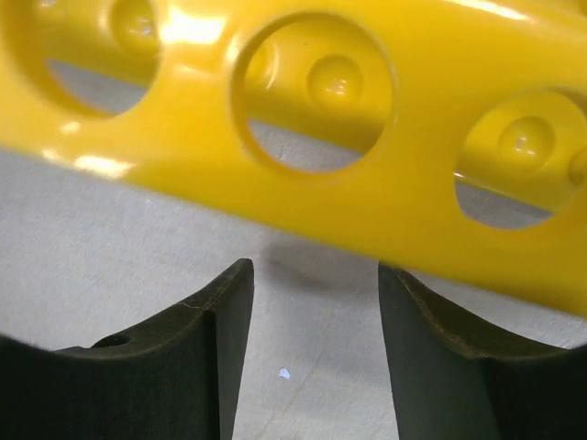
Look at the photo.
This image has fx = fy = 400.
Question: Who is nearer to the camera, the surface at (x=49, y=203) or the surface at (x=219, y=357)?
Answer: the surface at (x=219, y=357)

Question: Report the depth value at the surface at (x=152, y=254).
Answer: 6.7 inches

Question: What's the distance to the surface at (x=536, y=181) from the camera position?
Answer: 4.9 inches

